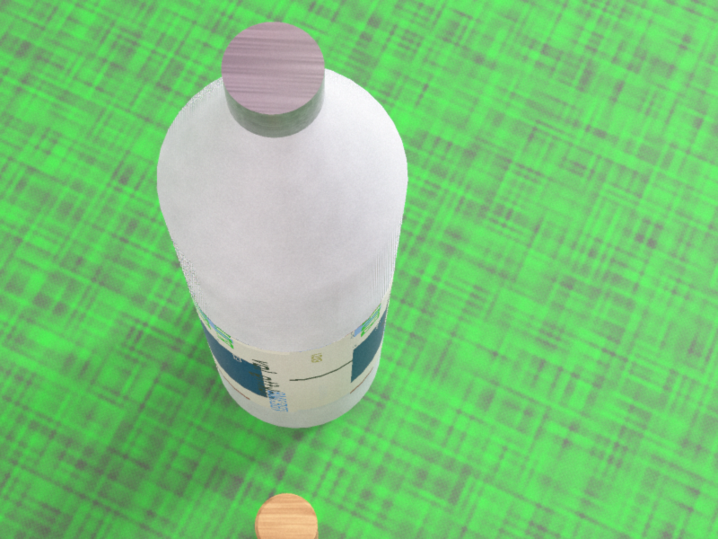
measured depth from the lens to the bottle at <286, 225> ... 39.4 centimetres.
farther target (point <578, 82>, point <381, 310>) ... Point <578, 82>.
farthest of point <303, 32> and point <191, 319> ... Point <191, 319>.
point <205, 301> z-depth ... 46.5 centimetres.
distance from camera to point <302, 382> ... 53.8 centimetres.
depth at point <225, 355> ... 53.4 centimetres.
